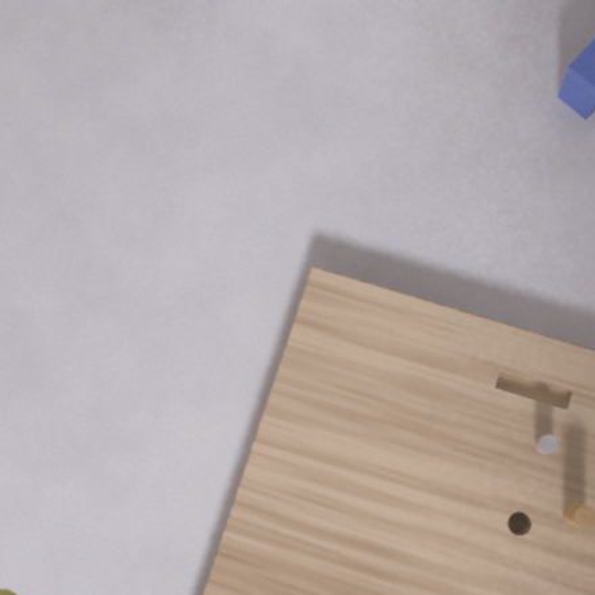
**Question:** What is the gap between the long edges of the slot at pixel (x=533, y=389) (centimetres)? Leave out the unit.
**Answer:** 0.6

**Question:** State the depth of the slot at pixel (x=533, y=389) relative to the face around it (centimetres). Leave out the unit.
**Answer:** 0.3

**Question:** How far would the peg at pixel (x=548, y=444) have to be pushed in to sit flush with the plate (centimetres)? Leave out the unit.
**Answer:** 1.0

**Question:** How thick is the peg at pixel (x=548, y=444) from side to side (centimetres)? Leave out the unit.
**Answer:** 0.5

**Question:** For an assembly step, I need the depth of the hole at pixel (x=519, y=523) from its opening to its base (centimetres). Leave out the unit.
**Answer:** 1.0

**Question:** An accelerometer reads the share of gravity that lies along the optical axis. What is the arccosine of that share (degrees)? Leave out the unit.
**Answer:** 14

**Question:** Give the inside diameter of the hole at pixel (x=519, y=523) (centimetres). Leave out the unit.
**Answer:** 0.7

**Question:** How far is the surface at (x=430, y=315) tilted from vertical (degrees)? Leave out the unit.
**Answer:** 90

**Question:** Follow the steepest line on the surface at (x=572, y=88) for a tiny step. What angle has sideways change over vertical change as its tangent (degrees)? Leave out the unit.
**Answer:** 0

